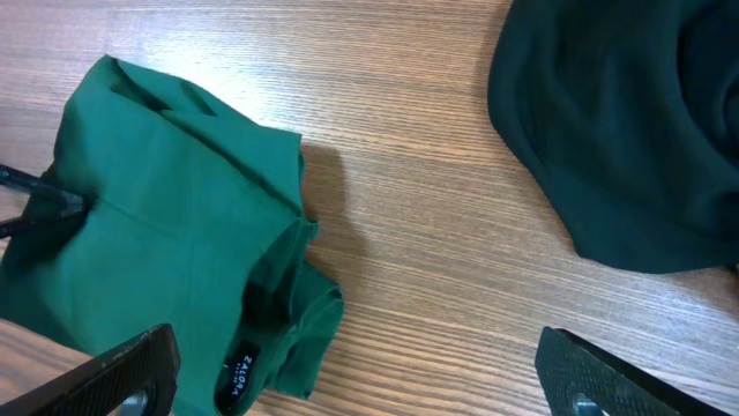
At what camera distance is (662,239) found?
0.737 feet

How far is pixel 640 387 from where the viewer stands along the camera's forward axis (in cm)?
6.3

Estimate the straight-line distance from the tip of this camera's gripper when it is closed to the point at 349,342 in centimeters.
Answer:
20.5

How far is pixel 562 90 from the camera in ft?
0.746

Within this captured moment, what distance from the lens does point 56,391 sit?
0.197 feet

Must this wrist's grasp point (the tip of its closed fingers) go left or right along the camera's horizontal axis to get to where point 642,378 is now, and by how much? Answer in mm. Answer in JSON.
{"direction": "right", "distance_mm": 50}

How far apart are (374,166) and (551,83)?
0.433ft

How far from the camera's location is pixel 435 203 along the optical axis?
280 mm

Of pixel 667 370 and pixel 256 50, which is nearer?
pixel 667 370

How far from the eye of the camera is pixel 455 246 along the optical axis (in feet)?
0.903

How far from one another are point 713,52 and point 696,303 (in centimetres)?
15.8

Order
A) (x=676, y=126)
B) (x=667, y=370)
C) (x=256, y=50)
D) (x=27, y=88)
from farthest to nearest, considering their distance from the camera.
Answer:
(x=27, y=88) > (x=256, y=50) > (x=667, y=370) > (x=676, y=126)

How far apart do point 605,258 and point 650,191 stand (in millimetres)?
55

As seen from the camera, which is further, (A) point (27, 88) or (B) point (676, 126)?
(A) point (27, 88)

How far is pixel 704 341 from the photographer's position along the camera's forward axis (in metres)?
0.240

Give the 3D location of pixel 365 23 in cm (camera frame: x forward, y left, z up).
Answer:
(29.9, 0.0, 14.7)

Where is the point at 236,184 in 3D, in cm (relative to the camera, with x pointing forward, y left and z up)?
(24.9, 8.6, 1.5)

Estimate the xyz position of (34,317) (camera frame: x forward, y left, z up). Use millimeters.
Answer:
(278, 248, -82)

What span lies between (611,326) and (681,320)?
1.67 inches

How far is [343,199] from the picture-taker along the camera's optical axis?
0.294m

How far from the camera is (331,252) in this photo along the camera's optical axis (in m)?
0.294

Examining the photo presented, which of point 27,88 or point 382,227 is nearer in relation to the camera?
point 382,227

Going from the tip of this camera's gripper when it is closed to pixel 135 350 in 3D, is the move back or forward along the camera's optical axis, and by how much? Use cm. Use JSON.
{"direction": "back", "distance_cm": 1.9}

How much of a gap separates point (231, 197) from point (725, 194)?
0.277 metres

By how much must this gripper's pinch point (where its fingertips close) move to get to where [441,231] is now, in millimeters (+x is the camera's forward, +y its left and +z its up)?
(183, -57, 17)

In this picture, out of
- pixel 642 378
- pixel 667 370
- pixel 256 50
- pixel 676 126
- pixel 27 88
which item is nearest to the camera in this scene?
pixel 642 378

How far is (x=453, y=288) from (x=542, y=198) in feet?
0.296
